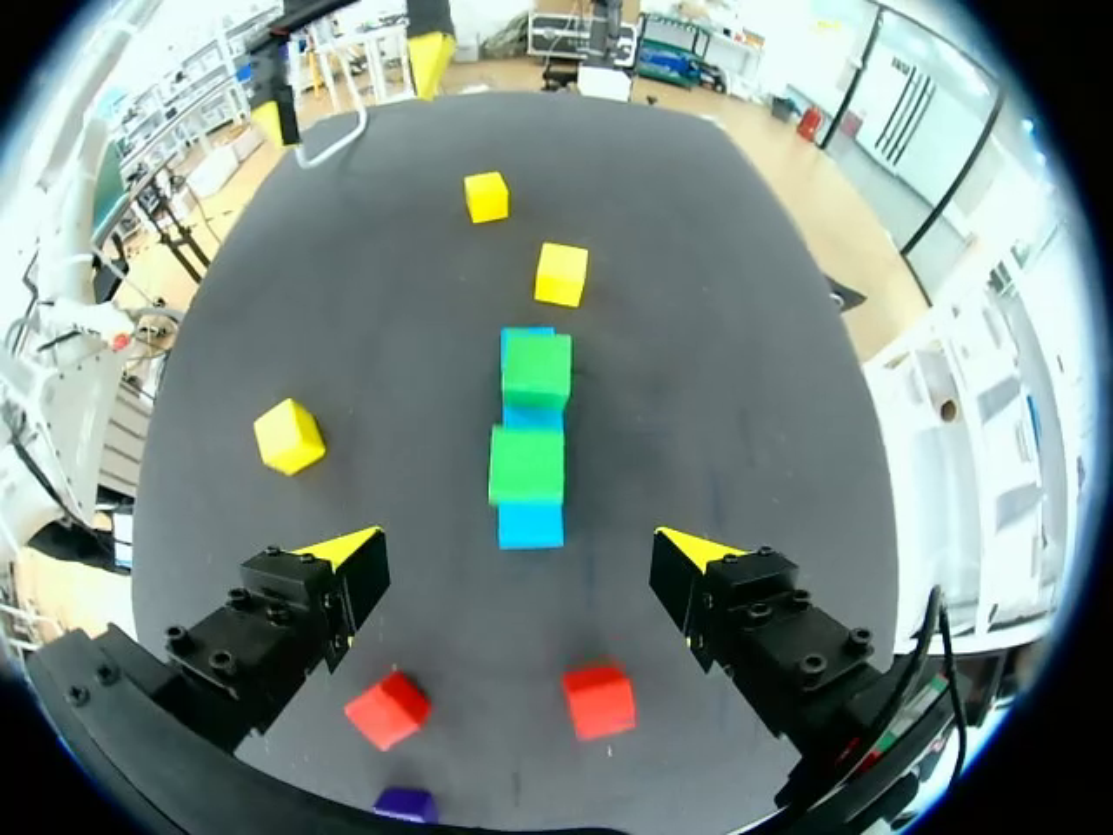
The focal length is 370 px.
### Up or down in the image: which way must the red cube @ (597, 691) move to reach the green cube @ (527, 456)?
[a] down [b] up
b

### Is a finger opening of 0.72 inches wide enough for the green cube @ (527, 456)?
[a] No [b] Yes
a

